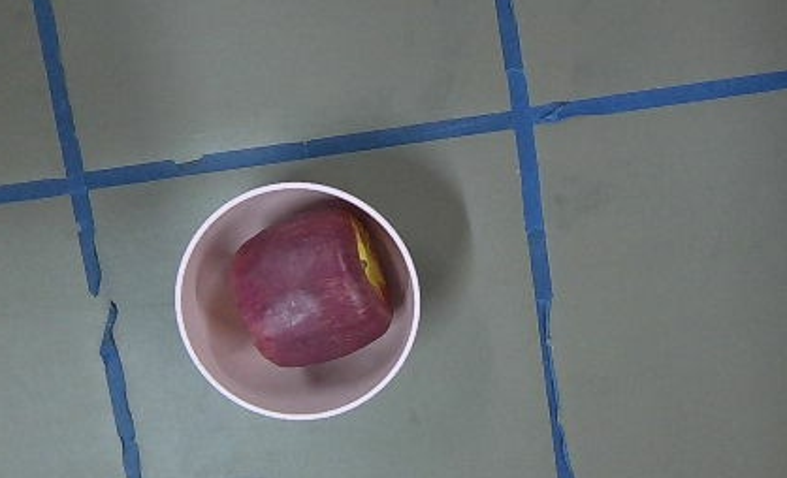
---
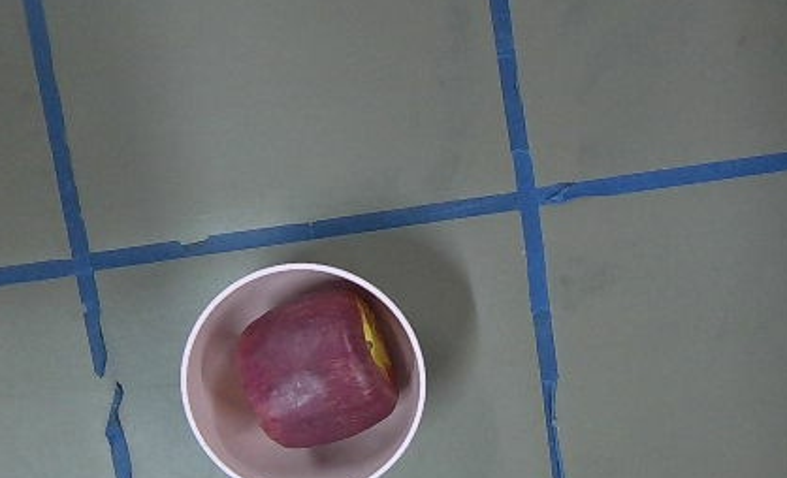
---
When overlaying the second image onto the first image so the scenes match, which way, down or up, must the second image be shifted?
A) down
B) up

B)

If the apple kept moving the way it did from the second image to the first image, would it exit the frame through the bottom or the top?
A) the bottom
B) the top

B)

